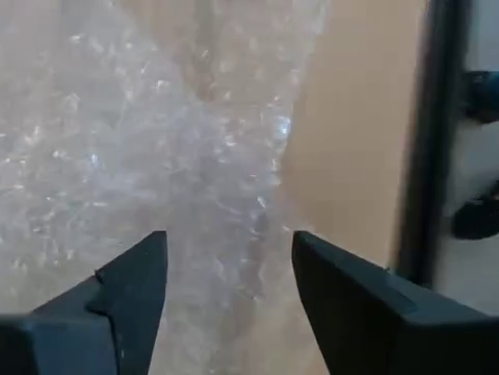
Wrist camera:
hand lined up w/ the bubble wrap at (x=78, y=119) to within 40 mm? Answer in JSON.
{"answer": false}

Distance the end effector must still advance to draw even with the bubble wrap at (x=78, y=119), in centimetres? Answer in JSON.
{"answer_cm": 2.1}

